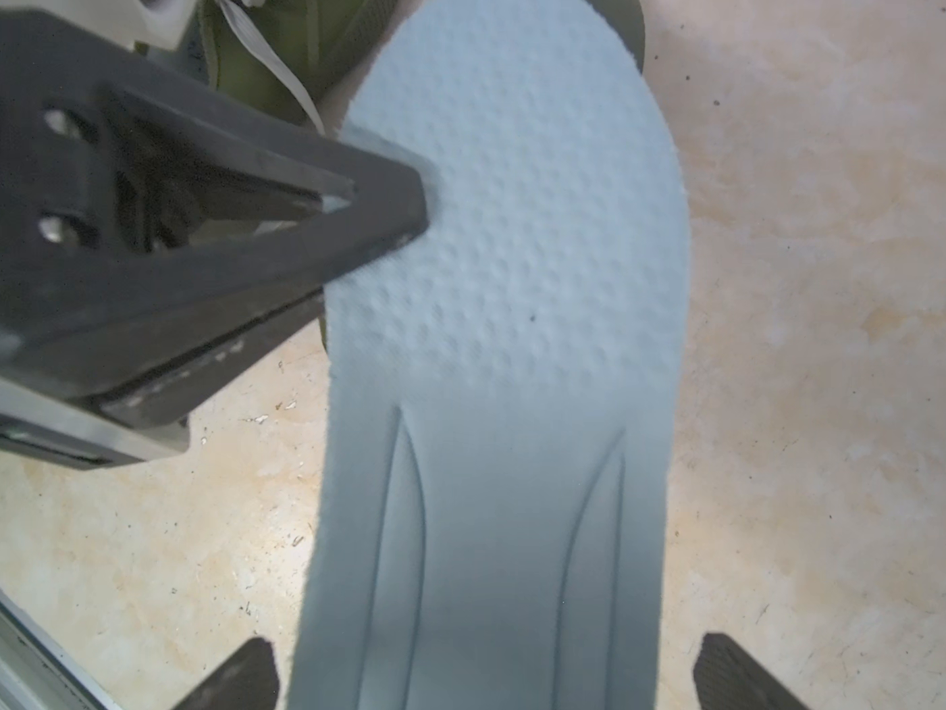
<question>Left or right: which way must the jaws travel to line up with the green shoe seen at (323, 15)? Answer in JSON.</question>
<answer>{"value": "left"}</answer>
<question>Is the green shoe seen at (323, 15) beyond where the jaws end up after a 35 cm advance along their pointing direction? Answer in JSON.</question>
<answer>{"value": false}</answer>
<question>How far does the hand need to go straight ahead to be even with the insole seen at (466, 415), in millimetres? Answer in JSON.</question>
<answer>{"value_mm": 15}</answer>
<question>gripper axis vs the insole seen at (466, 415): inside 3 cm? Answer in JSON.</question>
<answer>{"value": false}</answer>
